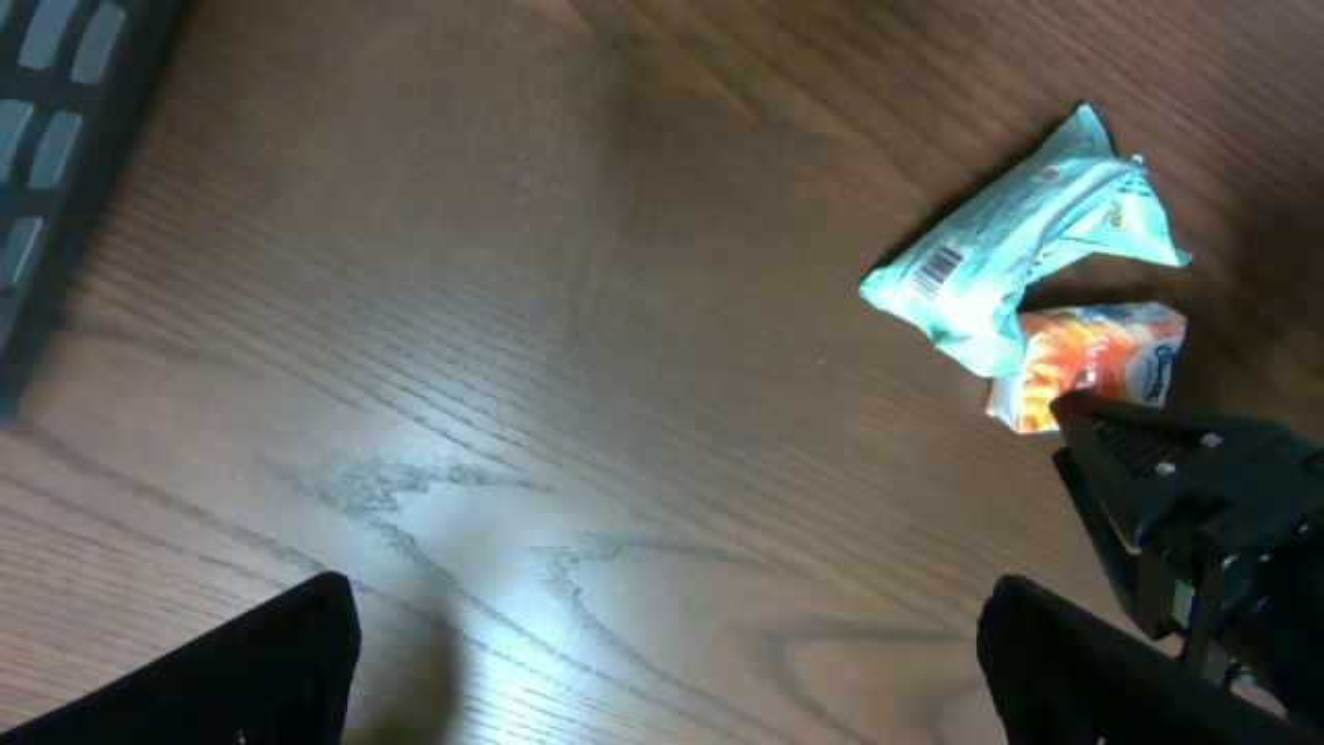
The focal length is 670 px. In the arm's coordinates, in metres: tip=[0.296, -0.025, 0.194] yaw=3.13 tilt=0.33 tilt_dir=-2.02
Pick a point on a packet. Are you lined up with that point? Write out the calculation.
Packet: pixel (1072, 207)
Going straight down, the gripper lands at: (596, 377)
Offset right in the picture: about 0.183 m
Offset up in the picture: about 0.074 m
Picture right, in the arm's axes = (cos(yaw), sin(yaw)) = (cos(3.13), sin(3.13)) = (-1.000, 0.012)
Picture up, in the arm's axes = (-sin(yaw), cos(yaw)) = (-0.012, -1.000)
Move = offset right * picture right + offset up * picture up = 0.183 * (-1.000, 0.012) + 0.074 * (-0.012, -1.000) = (-0.184, -0.072) m
Target = tip + move = (0.296, -0.025) + (-0.184, -0.072) = (0.112, -0.097) m
Length of the move = sqrt((-0.184)^2 + (-0.072)^2) = 0.198 m
Lined up (within 0.02 m)? 0.198 >= 0.02, so no
